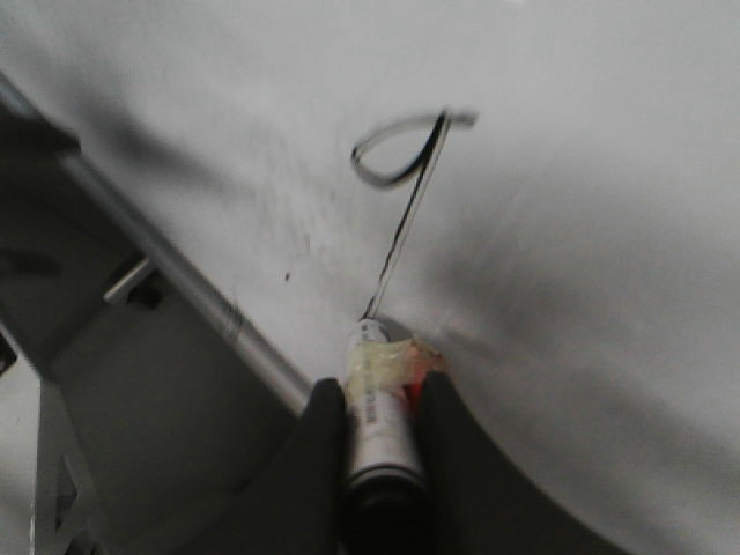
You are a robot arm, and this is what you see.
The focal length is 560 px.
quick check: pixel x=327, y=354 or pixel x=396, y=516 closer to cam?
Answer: Pixel x=396, y=516
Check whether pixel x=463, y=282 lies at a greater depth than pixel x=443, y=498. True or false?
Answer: True
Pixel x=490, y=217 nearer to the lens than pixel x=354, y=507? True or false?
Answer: False
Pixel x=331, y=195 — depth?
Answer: 200 mm
